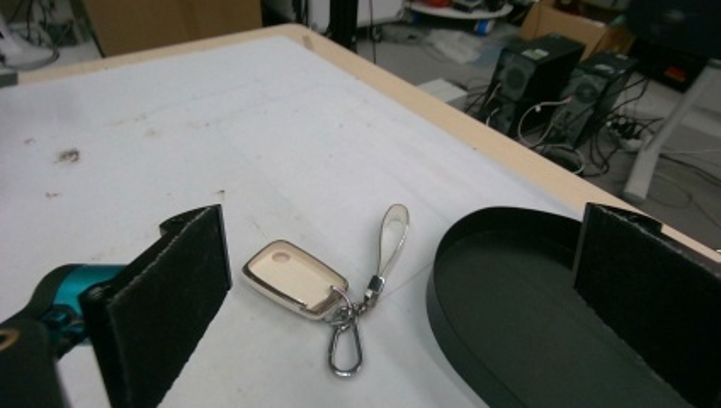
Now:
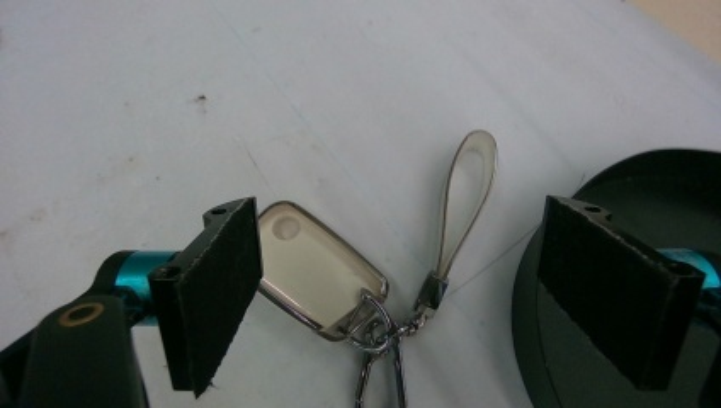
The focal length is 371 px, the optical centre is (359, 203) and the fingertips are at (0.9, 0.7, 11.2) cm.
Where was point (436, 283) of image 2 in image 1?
[376, 278]
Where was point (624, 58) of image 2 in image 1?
[478, 175]
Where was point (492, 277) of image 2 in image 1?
[412, 284]
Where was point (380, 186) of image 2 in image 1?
[339, 237]
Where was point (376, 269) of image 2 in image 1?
[340, 276]
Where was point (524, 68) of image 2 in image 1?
[423, 179]
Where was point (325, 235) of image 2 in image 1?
[307, 259]
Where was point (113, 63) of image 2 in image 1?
[160, 172]
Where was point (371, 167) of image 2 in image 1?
[333, 228]
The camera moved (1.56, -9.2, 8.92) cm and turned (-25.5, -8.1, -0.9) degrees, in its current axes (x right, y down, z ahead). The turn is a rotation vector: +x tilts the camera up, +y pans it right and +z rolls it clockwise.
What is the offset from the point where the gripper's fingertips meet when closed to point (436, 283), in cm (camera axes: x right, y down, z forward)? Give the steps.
In image 1: (376, 278)
Lens distortion: small
With the camera's turn undone = (376, 278) rotated by (25.5, 8.1, 0.9) degrees = (431, 110)
Parallax in y = 110 - 283 = -173 px
Pixels from centre = 110 - 203 = -93 px
Depth = (focal length × move down - pixels from centre × move ahead) / parallax = (371 × (-9.2) - (-93) × 8.92) / (-173) = (-3413.2 - (-829.56)) / (-173) = -2583.64 / (-173) = 14.9 cm
Right of the camera = (x - centre x) × depth / focal length = (436 - 359) × 14.9 / 371 = 3.1 cm
Down from the camera = (y - centre y) × depth / focal length = (283 - 203) × 14.9 / 371 = 3.2 cm
From the fingertips = (right, down, depth) - fingertips = (3.1, 3.2, 14.9) - (0.9, 0.7, 11.2) = (2.2, 2.5, 3.7) cm
Between the fingers? no
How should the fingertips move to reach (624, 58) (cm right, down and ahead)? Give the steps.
In image 1: (478, 175)
Lens distortion: small
With the camera's turn undone = (478, 175) rotated by (25.5, 8.1, 0.9) degrees = (566, -15)
Parallax in y = -15 - 58 = -73 px
Pixels from centre = -15 - 203 = -218 px
Depth = (focal length × move down - pixels from centre × move ahead) / parallax = (371 × (-9.2) - (-218) × 8.92) / (-73) = (-3413.2 - (-1944.56)) / (-73) = -1468.64 / (-73) = 20.1 cm
Right of the camera = (x - centre x) × depth / focal length = (624 - 359) × 20.1 / 371 = 14.4 cm
Down from the camera = (y - centre y) × depth / focal length = (58 - 203) × 20.1 / 371 = -7.9 cm
From the fingertips = (right, down, depth) - fingertips = (14.4, -7.9, 20.1) - (0.9, 0.7, 11.2) = (13.5, -8.6, 8.9) cm
Between the fingers? no
